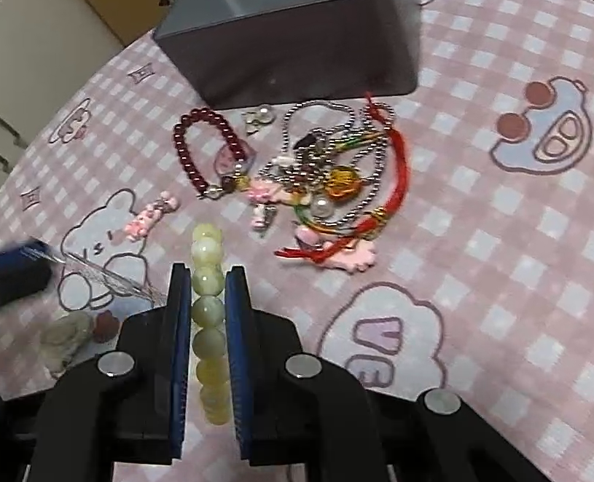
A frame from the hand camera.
Not the pixel distance, the real one: how far is the surface at (455,250) from the surface at (338,341)?
A. 0.042 m
B. 0.142 m
C. 0.094 m
D. 0.063 m
D.
Camera-to-surface at (338,341) range?
A. 0.048 m
B. 0.095 m
C. 0.190 m
D. 0.024 m
C.
Which one is more distant from the lens: the surface at (572,319) or the surface at (326,293)?
A. the surface at (572,319)
B. the surface at (326,293)
B.
Of the two, the surface at (65,180) and the surface at (333,461), which one is farther back?
A. the surface at (65,180)
B. the surface at (333,461)
A.
Please tell me the depth of the surface at (455,250) as seen from the camera.
A. 0.188 m
B. 0.335 m
C. 0.599 m
D. 1.071 m
A.
Camera-to-surface at (187,227) range?
A. 0.123 m
B. 1.030 m
C. 0.508 m
D. 0.250 m
D.
